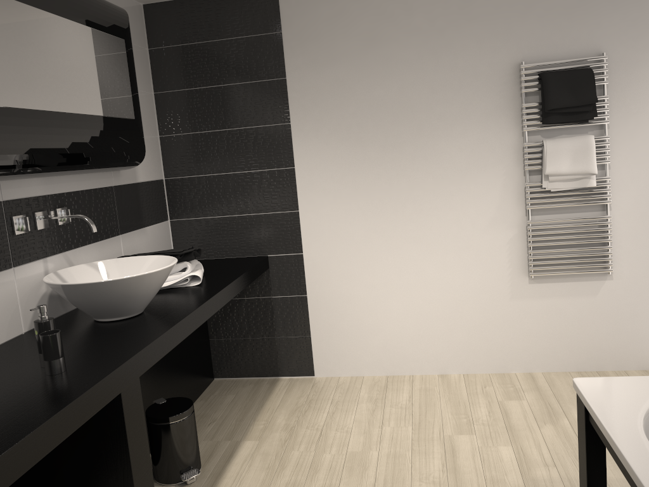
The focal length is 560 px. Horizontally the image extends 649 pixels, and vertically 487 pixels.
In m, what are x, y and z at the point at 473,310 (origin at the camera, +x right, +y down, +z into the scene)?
(0.94, 0.54, 3.54)

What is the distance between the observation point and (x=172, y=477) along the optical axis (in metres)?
2.63

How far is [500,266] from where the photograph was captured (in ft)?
11.4

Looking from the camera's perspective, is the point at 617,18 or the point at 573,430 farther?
the point at 617,18

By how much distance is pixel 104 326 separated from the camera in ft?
7.67

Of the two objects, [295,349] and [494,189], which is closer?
[494,189]

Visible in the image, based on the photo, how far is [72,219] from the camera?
2.73 m

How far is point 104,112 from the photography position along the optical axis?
2598mm

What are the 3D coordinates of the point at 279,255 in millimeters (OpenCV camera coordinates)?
(-293, 202, 3686)

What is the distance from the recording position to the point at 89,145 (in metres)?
2.51

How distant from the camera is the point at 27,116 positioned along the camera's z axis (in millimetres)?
2086

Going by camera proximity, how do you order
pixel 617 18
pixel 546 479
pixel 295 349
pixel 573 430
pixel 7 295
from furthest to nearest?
pixel 295 349
pixel 617 18
pixel 573 430
pixel 546 479
pixel 7 295

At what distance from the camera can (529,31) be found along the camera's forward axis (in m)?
3.26

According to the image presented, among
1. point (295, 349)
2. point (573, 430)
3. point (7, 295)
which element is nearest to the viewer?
point (7, 295)

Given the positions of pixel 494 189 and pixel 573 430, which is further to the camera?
pixel 494 189

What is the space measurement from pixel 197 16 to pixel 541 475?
3.18m

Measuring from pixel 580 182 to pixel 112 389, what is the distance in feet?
8.94

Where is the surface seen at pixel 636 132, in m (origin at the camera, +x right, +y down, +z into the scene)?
(1.80, -0.54, 3.24)

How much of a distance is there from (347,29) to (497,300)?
6.26 feet

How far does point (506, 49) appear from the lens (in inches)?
130

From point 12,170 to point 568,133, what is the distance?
2.89 m

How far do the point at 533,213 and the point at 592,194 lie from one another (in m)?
0.34

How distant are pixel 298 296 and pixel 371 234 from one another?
64cm
